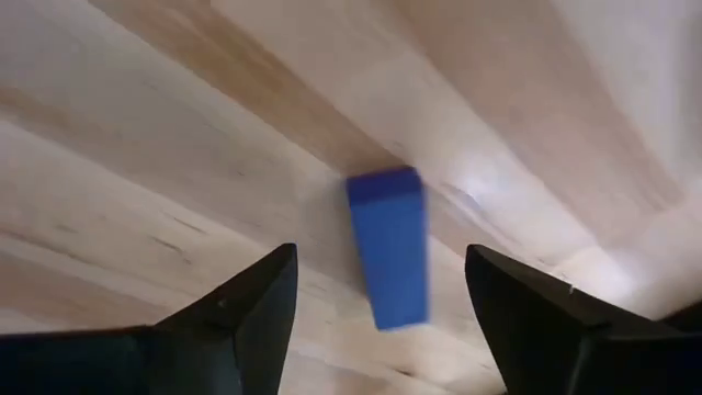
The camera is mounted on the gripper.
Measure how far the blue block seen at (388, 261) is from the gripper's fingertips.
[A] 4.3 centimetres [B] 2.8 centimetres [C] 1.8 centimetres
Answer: B
